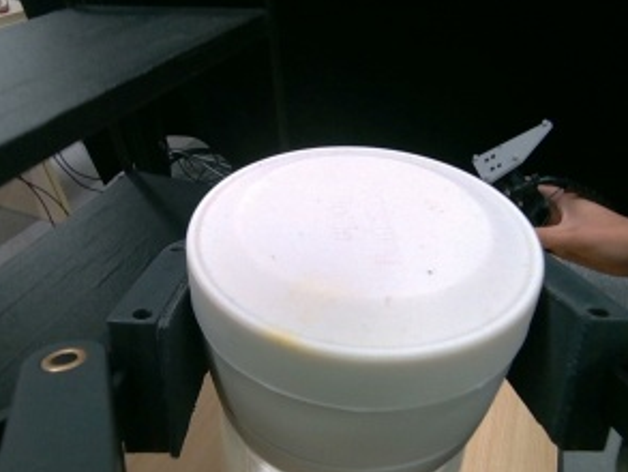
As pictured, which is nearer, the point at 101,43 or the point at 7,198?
the point at 101,43

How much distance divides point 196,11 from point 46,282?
0.253 meters

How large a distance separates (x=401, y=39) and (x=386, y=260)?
77.6 centimetres

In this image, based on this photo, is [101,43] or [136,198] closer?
[101,43]

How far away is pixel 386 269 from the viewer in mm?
71

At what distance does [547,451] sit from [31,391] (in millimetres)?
442

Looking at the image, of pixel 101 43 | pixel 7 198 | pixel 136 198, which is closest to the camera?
pixel 101 43

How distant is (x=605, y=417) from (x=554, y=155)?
2.404ft

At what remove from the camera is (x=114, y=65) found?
23.2 cm

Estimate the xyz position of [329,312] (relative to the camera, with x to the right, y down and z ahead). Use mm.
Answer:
(2, 10, 64)

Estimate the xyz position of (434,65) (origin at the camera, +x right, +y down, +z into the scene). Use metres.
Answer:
(0.194, -0.276, 0.761)

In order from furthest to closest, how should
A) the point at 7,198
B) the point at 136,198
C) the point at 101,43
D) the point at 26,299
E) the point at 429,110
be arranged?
1. the point at 7,198
2. the point at 429,110
3. the point at 136,198
4. the point at 26,299
5. the point at 101,43

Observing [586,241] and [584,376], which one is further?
[586,241]

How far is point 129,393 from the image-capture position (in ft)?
0.241

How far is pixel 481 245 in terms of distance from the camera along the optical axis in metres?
0.076

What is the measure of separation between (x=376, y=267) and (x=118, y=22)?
12.78 inches

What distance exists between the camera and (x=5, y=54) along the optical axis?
0.264m

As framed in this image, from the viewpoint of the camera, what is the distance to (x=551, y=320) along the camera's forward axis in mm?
79

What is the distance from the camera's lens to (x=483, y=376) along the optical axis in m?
0.068

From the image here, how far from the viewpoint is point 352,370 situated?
6.0 centimetres

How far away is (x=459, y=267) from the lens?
0.235 ft

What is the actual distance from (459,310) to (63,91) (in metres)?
0.208

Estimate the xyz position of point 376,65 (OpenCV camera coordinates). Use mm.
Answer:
(106, -293, 807)
